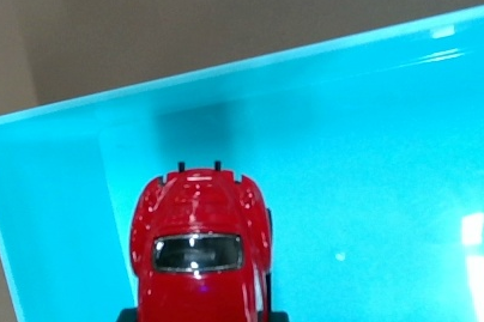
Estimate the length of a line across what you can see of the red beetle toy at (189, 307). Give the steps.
Real size ≈ 4.0 cm
Endpoints: (138, 308), (270, 307)
Apparent size = √((270 − 138)² + (308 − 307)²) = 132 px
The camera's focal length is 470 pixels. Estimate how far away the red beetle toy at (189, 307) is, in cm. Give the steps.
Distance from the camera = focal length × real size / apparent size = 470 × 4.0 / 132 = 14.2 cm
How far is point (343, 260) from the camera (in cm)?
28.3
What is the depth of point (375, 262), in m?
0.279
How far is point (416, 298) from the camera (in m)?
0.276
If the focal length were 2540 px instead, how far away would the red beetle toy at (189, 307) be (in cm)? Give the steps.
Distance from the camera = focal length × real size / apparent size = 2540 × 4.0 / 132 = 77.0 cm
